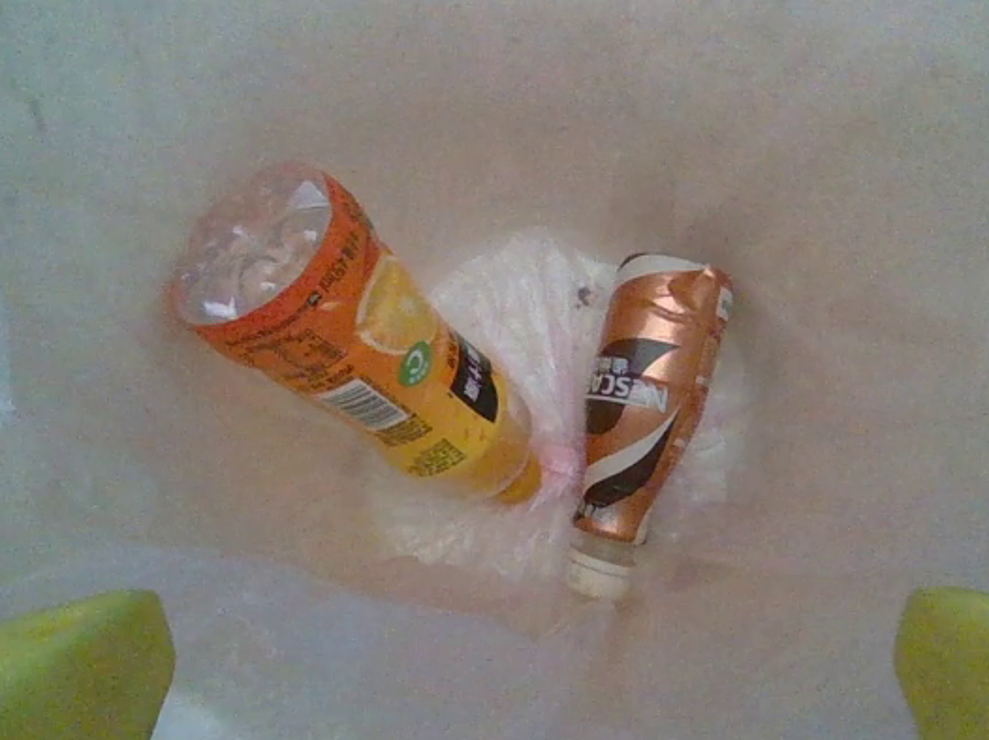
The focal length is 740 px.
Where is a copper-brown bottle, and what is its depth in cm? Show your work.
Pixel: (640, 404)
Edge pixels: (595, 595), (682, 260)
Apparent size = √((682 − 595)² + (595 − 260)²) = 346 px
Actual size ≈ 16.0 cm
Distance from the camera = focal length × actual size ÷ apparent size = 740 × 16.0 ÷ 346 = 34.2 cm
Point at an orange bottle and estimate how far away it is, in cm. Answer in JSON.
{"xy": [358, 337], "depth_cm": 22.4}
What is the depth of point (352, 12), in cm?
24.4
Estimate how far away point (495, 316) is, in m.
0.41
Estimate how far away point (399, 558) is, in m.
0.37
